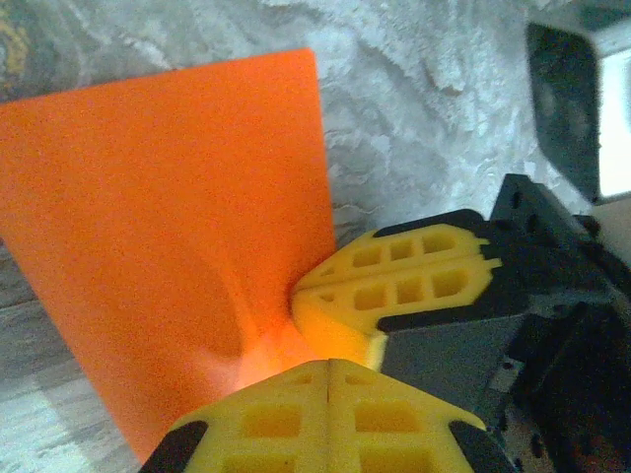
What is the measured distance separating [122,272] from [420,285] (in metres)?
0.08

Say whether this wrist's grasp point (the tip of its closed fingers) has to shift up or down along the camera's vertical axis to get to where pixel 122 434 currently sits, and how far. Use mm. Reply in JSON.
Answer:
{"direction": "down", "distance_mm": 17}

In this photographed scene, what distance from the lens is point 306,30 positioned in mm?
111

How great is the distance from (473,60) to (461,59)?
1.2 cm

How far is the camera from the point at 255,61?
10.0cm

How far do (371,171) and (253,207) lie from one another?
0.06 meters

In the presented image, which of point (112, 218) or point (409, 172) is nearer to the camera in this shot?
point (112, 218)

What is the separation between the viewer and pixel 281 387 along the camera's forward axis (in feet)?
0.25

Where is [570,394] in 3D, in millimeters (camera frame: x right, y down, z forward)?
(69, 43, 105)

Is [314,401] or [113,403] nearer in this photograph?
[314,401]

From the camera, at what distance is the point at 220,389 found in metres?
0.12

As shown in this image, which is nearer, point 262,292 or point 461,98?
point 262,292

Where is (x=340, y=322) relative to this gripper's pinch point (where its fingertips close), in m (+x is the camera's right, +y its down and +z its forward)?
(0.005, -0.010, 0.019)

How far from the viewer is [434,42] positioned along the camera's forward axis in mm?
159

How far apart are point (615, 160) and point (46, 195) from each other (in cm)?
11.9

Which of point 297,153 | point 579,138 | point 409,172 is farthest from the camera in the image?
point 409,172

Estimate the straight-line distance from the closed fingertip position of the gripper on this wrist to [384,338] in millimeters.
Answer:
20

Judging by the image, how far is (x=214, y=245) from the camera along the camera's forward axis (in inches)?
4.06

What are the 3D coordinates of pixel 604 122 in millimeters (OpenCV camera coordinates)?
(62, -25, 83)

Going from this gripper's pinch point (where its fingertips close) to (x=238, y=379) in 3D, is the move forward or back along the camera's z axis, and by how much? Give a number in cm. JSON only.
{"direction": "forward", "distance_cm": 2.9}

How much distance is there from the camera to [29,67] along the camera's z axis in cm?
6.9

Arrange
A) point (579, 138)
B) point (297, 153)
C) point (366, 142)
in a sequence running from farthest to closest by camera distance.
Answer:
point (366, 142) > point (297, 153) > point (579, 138)

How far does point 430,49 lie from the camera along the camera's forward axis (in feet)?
0.52

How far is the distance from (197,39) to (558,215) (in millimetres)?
119

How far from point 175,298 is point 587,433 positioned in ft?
0.36

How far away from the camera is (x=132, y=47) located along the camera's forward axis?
0.08 m

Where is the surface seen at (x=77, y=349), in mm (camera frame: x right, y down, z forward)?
(-55, 25, 86)
